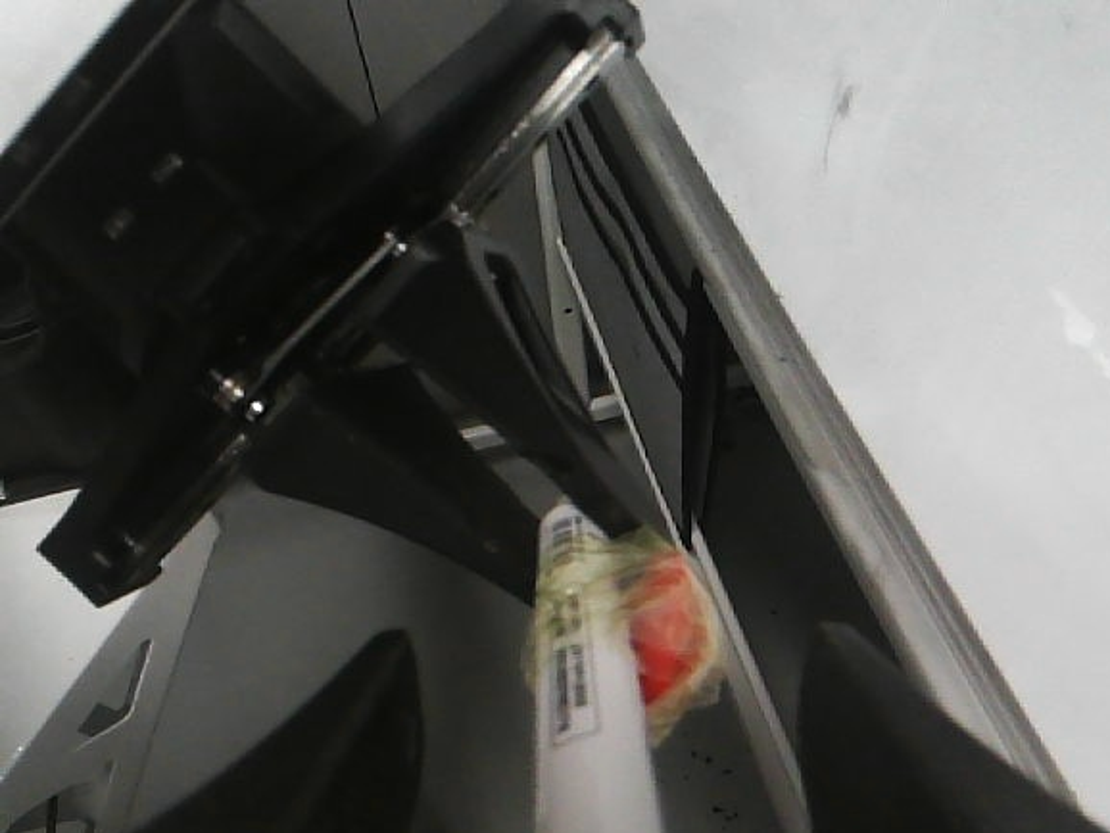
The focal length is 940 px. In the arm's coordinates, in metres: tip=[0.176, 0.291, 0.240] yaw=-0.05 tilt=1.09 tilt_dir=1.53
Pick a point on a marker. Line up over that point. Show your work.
Marker: at (594, 749)
Spot straight below the gripper: (627, 697)
Gap right in the image ~ -0.004 m
Gap up in the image ~ -0.008 m
Image right, in the arm's axes = (cos(yaw), sin(yaw)) = (cos(-0.05), sin(-0.05)) = (0.999, -0.050)
Image up, in the arm's axes = (-sin(yaw), cos(yaw)) = (0.050, 0.999)
Move = gap right * image right + gap up * image up = -0.004 * (0.999, -0.050) + (-0.008) * (0.050, 0.999) = (-0.004, -0.008) m
New position = tip + move = (0.176, 0.291) + (-0.004, -0.008) = (0.172, 0.283) m
Length of the move = sqrt((-0.004)**2 + (-0.008)**2) = 0.009 m
Lined up before moving (within 0.02 m)? 0.009 < 0.02, so yes
